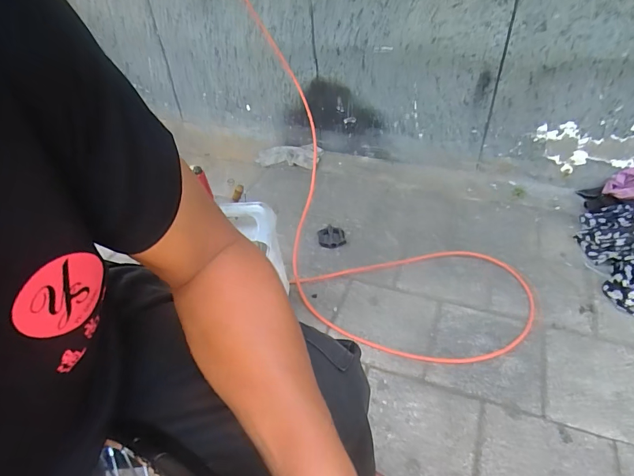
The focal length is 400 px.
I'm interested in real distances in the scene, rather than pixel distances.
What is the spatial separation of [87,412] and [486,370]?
81.9cm

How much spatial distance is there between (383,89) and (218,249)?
1350mm

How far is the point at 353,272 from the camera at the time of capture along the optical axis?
1.15 meters

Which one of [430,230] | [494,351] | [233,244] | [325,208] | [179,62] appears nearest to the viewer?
[233,244]

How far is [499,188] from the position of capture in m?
1.50

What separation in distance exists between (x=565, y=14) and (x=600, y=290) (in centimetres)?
94.2

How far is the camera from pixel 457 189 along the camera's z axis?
1.47m

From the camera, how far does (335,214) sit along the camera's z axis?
1412 mm

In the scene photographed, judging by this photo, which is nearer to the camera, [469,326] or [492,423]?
[492,423]

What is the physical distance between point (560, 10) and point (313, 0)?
0.87 m

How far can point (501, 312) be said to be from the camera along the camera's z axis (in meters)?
1.02

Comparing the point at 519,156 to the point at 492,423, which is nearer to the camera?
the point at 492,423

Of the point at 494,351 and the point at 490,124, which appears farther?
the point at 490,124

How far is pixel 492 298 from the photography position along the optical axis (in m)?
1.07

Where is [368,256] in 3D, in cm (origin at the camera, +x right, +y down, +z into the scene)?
(15.8, 5.5, 120.6)

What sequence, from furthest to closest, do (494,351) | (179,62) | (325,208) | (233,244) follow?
1. (179,62)
2. (325,208)
3. (494,351)
4. (233,244)

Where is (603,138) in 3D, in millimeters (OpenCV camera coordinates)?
(1038, -361, 1409)

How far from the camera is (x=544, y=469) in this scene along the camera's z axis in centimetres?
74.1

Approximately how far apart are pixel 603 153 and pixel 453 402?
1159mm

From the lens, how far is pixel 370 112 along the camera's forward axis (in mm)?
1558

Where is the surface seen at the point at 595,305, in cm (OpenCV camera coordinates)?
(75.3, 18.3, 105.0)

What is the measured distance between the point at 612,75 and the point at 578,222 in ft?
1.76

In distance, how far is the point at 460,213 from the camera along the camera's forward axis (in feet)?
4.45
